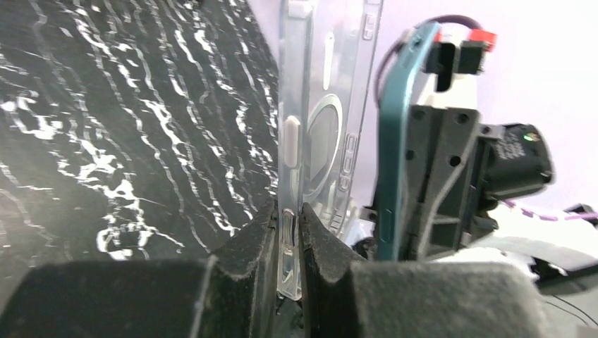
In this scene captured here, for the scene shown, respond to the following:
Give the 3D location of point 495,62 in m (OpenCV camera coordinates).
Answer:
(0.389, -0.212, 0.581)

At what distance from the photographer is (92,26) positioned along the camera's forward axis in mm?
335

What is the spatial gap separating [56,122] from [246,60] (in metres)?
0.391

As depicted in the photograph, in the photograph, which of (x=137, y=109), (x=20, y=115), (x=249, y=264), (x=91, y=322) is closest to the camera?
(x=91, y=322)

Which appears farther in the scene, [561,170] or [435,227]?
[561,170]

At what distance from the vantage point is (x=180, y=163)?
377 mm

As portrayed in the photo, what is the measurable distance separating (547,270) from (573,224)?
8.2cm

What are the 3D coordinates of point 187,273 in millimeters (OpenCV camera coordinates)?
(-12, 11, 34)

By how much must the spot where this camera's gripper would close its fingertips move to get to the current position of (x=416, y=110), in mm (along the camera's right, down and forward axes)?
(90, -62, 68)

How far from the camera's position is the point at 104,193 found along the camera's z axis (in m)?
0.288

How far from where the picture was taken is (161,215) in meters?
0.332

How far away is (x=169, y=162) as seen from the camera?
365mm

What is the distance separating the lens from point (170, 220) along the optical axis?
1.114ft

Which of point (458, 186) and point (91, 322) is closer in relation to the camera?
point (91, 322)

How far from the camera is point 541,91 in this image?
568 millimetres

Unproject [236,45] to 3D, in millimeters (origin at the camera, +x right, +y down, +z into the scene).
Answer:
(-110, -245, 587)

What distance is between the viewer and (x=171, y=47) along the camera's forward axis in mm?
432

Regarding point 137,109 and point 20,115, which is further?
point 137,109

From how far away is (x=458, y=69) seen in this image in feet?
0.734

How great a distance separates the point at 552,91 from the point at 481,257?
355mm

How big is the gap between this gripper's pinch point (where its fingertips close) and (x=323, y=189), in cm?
2.6

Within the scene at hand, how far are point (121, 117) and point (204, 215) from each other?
5.74 inches

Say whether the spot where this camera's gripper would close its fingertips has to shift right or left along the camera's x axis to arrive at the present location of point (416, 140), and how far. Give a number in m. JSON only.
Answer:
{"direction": "right", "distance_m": 0.086}

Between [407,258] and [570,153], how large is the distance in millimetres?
657

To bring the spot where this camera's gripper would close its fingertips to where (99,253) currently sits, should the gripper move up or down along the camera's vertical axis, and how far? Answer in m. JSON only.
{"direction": "down", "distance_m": 0.055}

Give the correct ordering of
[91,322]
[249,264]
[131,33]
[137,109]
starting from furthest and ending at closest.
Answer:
[131,33]
[137,109]
[249,264]
[91,322]

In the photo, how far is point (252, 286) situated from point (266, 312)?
32 millimetres
